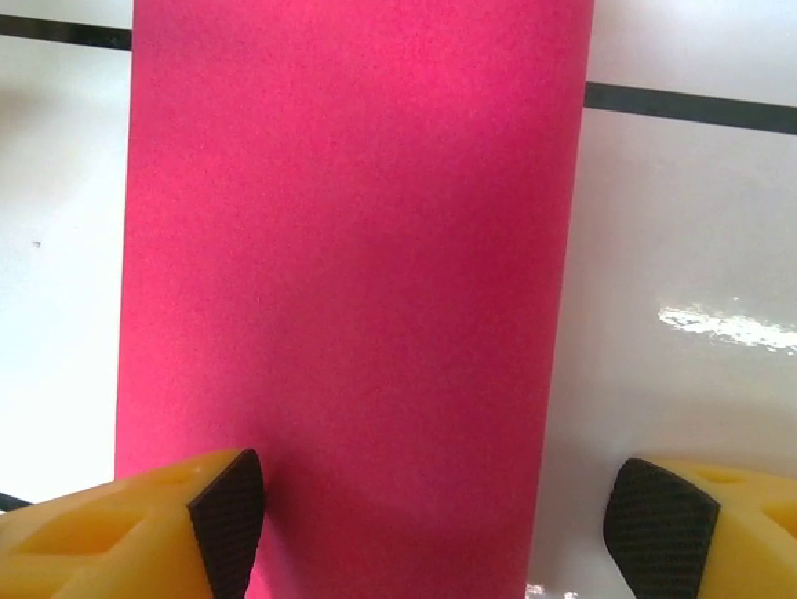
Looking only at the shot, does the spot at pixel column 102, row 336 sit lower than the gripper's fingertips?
No.
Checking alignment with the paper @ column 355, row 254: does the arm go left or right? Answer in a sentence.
For alignment with the paper @ column 355, row 254, the direction of travel is left.
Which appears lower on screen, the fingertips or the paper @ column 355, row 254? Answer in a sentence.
The fingertips are lower in the 2D image.
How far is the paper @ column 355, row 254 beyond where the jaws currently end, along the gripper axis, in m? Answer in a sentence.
The along-axis distance from the fingertips to the paper @ column 355, row 254 works out to 0.006 m.
